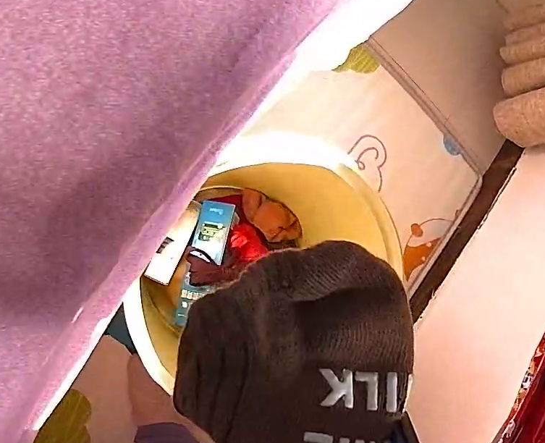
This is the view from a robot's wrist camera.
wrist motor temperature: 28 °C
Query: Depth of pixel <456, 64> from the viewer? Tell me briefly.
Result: Depth: 80.5 centimetres.
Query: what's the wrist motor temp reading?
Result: 28 °C
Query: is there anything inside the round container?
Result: yes, several items
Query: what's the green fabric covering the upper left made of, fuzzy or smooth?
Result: it's purple, not green, and looks fuzzy
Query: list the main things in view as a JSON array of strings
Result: ["dark brown knit item with white lettering", "round yellow bin", "blue box", "red item", "orange-brown bundle", "purple fabric", "patterned floor mat"]
